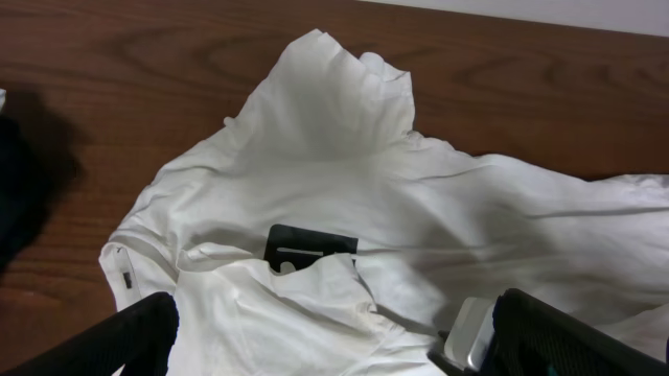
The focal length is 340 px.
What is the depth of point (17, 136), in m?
0.267
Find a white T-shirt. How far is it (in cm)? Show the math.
Pixel: (473, 226)
Opposite edges: (383, 314), (402, 72)
Apparent size = √((402 − 383)² + (314 − 72)²) = 243 px
Real size ≈ 26.2 cm
Depth = focal length × real size ÷ apparent size = 340 × 26.2 ÷ 243 = 36.7 cm
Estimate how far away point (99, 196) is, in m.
0.302
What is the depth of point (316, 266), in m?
0.299
